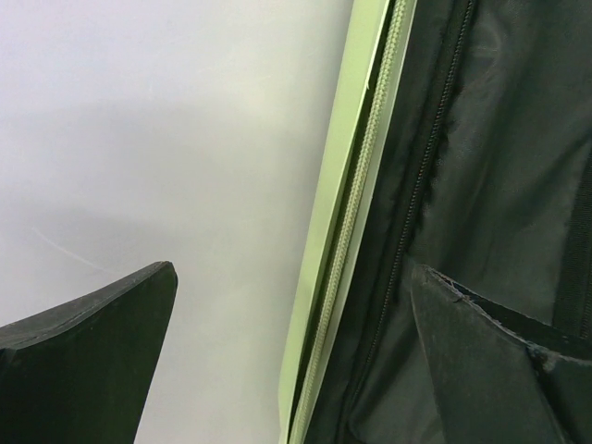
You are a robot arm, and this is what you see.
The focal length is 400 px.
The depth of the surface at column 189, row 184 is 7.7 in.
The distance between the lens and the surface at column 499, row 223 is 8.0 in.
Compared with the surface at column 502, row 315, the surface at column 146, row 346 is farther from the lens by 1.2 in.
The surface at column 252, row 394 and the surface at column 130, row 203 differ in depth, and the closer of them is the surface at column 130, row 203.
